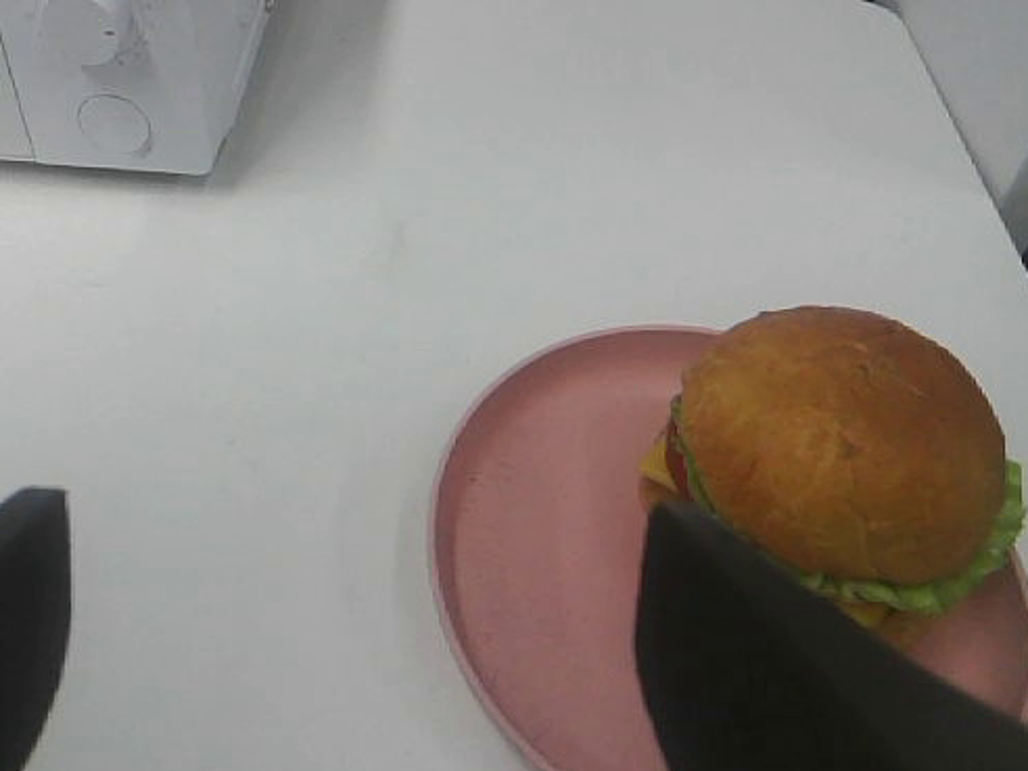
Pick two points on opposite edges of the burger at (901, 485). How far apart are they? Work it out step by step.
Real span ≈ 10.8 cm
Edges: (707, 355), (1011, 558)
Span in the image = sqrt((1011 - 707)^2 + (558 - 355)^2) = 366 px
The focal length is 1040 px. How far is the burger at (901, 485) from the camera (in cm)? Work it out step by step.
Distance from the camera = focal length * real span / span in the image = 1040 * 10.8 / 366 = 30.7 cm
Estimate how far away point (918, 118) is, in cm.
57.3
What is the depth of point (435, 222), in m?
0.515
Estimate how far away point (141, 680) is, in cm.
35.4
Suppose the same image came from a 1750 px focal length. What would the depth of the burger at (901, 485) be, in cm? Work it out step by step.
Distance from the camera = focal length * real span / span in the image = 1750 * 10.8 / 366 = 51.6 cm
